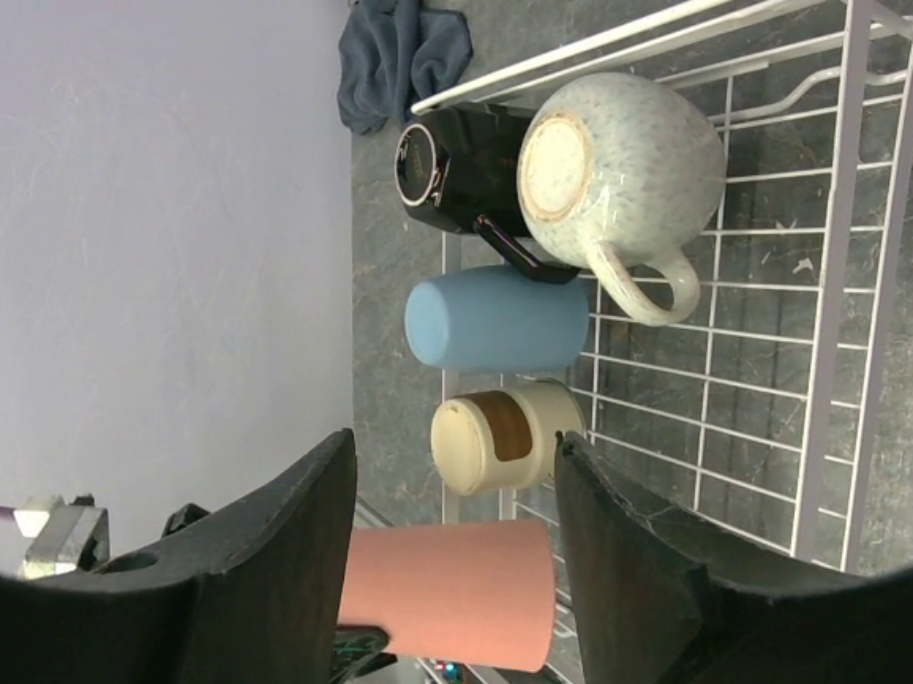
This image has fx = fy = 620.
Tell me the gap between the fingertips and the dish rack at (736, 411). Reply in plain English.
Something like 284 mm.
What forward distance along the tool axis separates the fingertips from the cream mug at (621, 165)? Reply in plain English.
That'd be 169 mm.
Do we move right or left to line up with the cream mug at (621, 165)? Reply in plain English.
Confirmed: right.
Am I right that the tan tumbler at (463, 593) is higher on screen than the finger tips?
No.
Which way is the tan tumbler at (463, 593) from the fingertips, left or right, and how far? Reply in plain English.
It comes to 3 mm right.
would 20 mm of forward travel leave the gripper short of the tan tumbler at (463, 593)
yes
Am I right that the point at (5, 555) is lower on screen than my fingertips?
Yes.
